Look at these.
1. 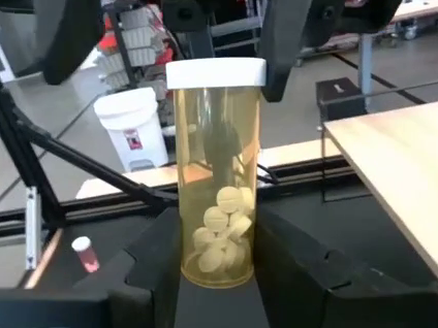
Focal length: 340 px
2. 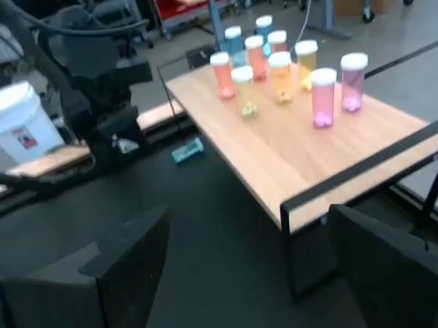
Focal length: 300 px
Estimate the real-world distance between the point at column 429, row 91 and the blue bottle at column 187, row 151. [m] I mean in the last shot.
Roughly 2.070 meters.

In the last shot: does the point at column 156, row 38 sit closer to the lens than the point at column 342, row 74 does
No.

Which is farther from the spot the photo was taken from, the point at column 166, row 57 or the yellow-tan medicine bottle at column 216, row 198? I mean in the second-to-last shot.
The point at column 166, row 57.

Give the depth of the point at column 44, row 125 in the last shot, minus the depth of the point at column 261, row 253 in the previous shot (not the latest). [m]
2.055 meters.

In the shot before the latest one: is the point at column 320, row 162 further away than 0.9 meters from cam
No.

